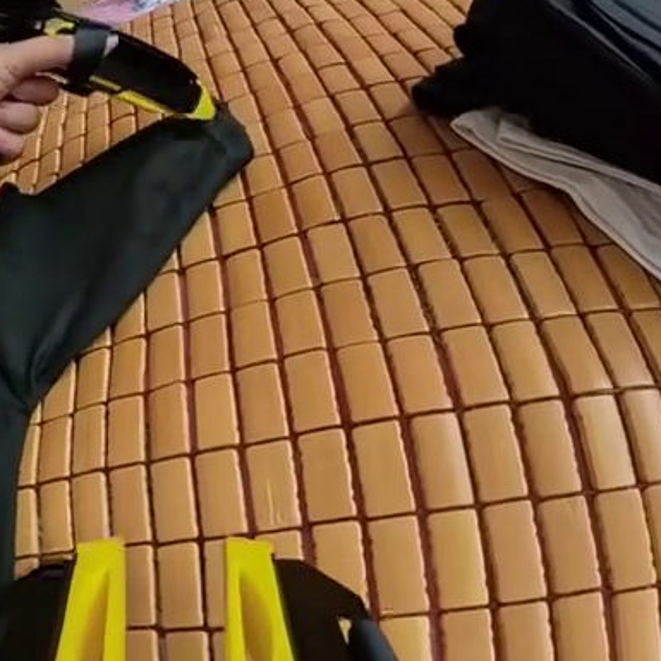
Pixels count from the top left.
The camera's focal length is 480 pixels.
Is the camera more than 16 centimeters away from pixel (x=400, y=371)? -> Yes
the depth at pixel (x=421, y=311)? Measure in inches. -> 10.3 inches
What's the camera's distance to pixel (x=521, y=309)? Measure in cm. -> 25.5 centimeters
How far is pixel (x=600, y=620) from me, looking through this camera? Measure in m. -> 0.173 meters
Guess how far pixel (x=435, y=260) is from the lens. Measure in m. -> 0.278 meters
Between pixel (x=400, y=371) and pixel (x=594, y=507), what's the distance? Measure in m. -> 0.109 meters
